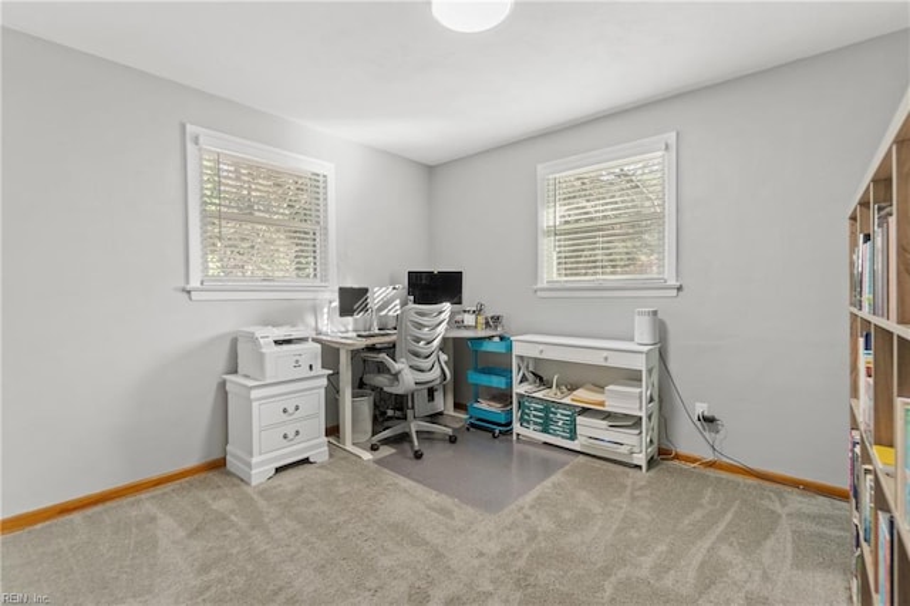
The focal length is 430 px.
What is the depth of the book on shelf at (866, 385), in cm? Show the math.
Opposite edges: (865, 331), (865, 434)
Physical span ≈ 34.3 cm
Span in pixels = 434 - 331 = 103 px
Distance = focal length * physical span / span in pixels = 430 * 34.3 / 103 = 143.2 cm
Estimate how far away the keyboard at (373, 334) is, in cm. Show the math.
Opposite edges: (355, 333), (396, 335)
Physical span ≈ 33.9 cm
Span in pixels = sqrt((396 - 355)^2 + (335 - 333)^2) = 41 px
Distance = focal length * physical span / span in pixels = 430 * 33.9 / 41 = 355.5 cm
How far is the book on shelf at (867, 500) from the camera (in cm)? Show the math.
Opposite edges: (867, 465), (867, 543)
Physical span ≈ 24.7 cm
Span in pixels = 543 - 465 = 78 px
Distance = focal length * physical span / span in pixels = 430 * 24.7 / 78 = 136.2 cm
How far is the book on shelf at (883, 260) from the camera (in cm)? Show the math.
Opposite edges: (883, 203), (880, 316)
Physical span ≈ 29.6 cm
Span in pixels = sqrt((883 - 880)^2 + (316 - 203)^2) = 113 px
Distance = focal length * physical span / span in pixels = 430 * 29.6 / 113 = 112.6 cm
